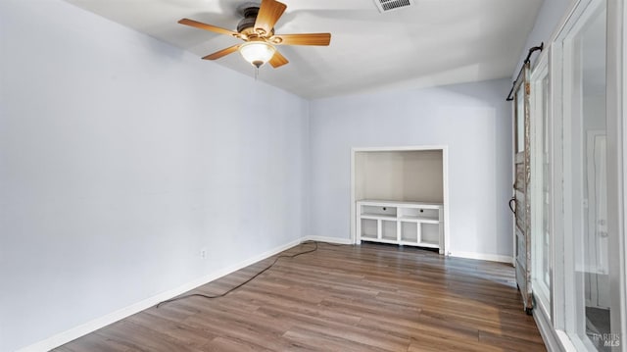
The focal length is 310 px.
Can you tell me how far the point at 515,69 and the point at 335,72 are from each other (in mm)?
2305

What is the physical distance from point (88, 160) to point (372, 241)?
4.38m

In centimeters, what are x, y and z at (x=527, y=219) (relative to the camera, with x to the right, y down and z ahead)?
(191, 39, 273)

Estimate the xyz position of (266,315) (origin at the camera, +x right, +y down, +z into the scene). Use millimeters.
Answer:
(-425, 1270, 2785)

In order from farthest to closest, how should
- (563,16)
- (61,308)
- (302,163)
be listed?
(302,163) > (61,308) > (563,16)

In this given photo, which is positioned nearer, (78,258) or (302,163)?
(78,258)

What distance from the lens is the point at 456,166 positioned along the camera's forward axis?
464 centimetres

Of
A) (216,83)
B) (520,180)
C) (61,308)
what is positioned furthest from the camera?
(216,83)

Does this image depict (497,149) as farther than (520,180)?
Yes

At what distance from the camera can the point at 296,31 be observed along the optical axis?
2.85m

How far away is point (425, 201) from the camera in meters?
5.36

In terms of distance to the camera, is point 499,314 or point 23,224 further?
point 499,314

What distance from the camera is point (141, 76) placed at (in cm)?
293

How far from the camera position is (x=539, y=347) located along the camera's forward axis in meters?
2.23

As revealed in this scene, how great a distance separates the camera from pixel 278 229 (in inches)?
195

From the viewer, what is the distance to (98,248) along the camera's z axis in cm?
259

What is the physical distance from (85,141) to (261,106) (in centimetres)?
242

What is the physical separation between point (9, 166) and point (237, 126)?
2.35 meters

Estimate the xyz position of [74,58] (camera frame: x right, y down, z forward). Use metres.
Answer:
(-1.92, -0.95, 2.45)

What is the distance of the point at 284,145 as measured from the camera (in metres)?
5.10

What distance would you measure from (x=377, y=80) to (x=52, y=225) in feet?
13.2

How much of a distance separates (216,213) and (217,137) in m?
0.93

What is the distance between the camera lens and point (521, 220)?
3.06 m
